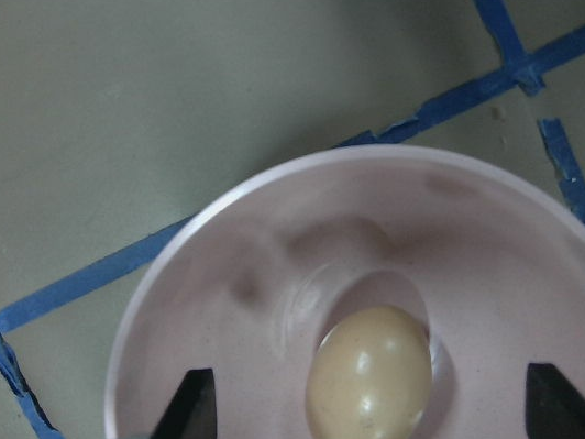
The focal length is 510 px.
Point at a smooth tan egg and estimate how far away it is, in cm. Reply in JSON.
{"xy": [368, 373], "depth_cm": 17.0}
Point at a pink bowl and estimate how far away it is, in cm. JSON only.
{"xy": [227, 251], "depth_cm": 16.3}
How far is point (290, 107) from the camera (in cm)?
19.5
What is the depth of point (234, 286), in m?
0.179
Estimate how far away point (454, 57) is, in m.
0.193
